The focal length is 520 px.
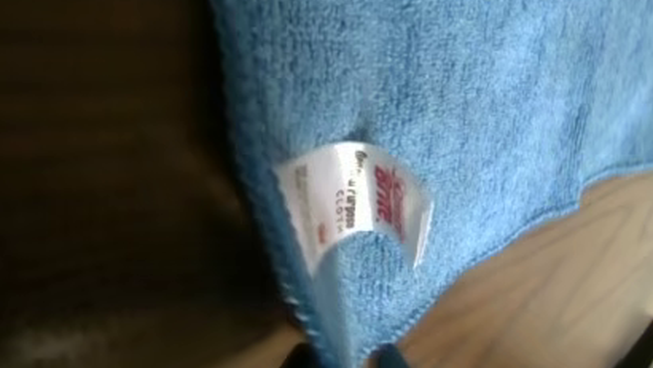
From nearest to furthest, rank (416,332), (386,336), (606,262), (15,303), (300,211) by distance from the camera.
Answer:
(15,303) → (300,211) → (386,336) → (416,332) → (606,262)

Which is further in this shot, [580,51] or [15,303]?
[580,51]

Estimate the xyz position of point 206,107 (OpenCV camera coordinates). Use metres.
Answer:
(-0.018, -0.011, 0.076)

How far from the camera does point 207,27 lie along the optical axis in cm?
7.2

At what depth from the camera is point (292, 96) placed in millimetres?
84

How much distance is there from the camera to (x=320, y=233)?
0.315 feet

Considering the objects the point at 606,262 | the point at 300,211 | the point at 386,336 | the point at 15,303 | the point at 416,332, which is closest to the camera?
the point at 15,303

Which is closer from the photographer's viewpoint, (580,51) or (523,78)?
(523,78)

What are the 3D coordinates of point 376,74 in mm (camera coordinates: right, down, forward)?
(9, -21, 97)

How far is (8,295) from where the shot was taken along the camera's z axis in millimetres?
65

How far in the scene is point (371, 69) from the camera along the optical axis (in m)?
0.096

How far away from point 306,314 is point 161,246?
2.9 cm

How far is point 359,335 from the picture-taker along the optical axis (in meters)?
0.114

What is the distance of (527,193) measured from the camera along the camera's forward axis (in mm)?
160

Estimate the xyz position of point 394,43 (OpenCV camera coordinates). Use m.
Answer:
(0.013, -0.027, 0.098)

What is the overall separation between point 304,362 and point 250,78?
0.045 metres

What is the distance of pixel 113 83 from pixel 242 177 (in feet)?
0.081

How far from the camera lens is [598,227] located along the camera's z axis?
254 mm

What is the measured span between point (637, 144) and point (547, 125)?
0.319 ft

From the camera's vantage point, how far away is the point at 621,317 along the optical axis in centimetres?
39.4

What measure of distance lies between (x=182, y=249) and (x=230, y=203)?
0.010m

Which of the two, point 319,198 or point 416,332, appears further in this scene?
point 416,332

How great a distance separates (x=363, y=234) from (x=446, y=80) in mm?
39
